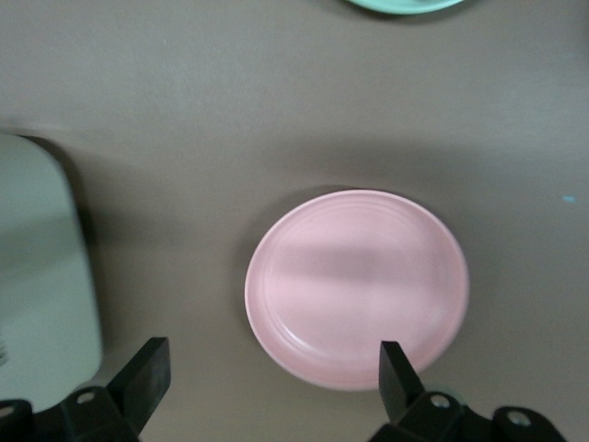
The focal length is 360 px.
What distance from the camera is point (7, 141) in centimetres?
27.1

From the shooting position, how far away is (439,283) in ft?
1.113

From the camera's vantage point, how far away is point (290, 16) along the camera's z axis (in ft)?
0.911

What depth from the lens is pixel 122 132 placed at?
0.999 ft

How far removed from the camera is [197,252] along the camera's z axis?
33.6cm

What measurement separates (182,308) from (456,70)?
0.326 meters

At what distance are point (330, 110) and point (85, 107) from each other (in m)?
0.208

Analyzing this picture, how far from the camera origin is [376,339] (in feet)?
1.173

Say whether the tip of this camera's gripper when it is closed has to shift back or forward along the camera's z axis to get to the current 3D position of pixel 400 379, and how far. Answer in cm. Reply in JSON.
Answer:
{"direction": "back", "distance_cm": 4.6}

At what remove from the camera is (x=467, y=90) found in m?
0.292

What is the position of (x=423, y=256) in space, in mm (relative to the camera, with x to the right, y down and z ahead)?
(118, 29, 331)

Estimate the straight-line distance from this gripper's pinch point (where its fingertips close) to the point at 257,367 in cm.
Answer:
22.7

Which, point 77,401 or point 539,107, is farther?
point 539,107

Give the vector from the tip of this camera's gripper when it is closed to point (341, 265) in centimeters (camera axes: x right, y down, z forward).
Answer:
(5.2, -2.4, 17.1)

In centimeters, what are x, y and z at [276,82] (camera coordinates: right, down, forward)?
(-1.7, -11.7, 29.2)

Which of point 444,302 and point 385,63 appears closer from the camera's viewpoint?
point 385,63

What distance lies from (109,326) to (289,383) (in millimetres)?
194

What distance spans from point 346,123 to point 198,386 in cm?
30.7

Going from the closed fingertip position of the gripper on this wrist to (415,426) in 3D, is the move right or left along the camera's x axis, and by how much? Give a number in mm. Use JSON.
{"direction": "right", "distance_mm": 41}

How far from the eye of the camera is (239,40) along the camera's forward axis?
0.929 ft

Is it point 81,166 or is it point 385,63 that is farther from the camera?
point 81,166

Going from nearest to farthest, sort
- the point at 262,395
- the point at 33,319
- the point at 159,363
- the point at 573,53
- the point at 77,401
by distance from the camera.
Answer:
the point at 77,401, the point at 159,363, the point at 33,319, the point at 573,53, the point at 262,395

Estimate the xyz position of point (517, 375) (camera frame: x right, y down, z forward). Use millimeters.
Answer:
(229, 156, 368)

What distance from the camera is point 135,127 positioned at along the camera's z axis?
30.3 centimetres

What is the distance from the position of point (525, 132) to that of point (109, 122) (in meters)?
0.354

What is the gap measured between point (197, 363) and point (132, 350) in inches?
2.67

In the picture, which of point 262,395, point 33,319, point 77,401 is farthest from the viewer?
point 262,395
